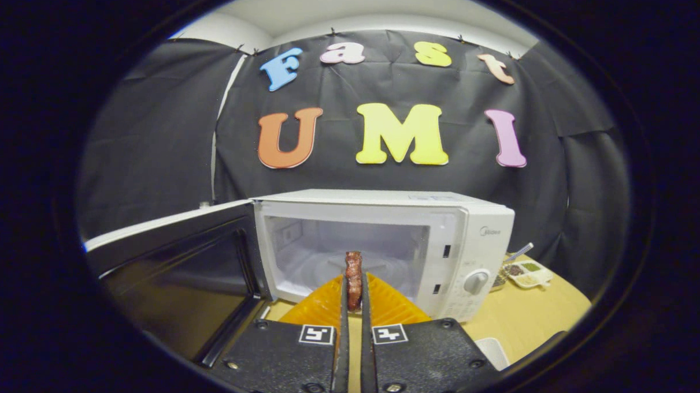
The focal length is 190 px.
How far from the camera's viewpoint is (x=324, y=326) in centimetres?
6.4

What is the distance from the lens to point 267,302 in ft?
0.957

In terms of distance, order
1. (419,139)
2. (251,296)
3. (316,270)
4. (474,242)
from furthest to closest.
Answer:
(419,139), (316,270), (251,296), (474,242)

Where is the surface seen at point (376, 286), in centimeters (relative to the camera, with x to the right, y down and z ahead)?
(2.0, 7.6, 12.1)

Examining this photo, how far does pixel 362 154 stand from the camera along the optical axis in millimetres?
692

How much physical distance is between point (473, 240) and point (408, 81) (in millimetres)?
780

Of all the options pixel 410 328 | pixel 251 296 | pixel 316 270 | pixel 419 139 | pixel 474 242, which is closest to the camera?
pixel 410 328

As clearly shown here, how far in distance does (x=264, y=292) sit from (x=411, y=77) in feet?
3.289

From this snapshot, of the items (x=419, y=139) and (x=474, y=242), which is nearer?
(x=474, y=242)

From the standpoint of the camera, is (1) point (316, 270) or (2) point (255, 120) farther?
(2) point (255, 120)

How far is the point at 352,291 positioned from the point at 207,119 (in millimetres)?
1073

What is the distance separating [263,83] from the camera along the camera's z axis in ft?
2.335

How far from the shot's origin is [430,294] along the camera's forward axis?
0.246 meters

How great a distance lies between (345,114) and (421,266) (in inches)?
27.19

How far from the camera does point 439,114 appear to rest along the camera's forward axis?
61.6cm

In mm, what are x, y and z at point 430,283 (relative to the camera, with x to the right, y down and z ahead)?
(130, 157, 246)

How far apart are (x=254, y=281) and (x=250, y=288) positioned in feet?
0.062

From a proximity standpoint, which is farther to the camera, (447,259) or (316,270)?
(316,270)

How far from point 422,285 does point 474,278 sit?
0.089 metres

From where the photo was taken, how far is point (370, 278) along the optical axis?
134 mm

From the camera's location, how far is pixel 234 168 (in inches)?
28.19

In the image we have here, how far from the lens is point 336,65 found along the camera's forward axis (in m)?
0.701

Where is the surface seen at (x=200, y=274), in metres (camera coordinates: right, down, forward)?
(-0.191, 0.110, 0.155)
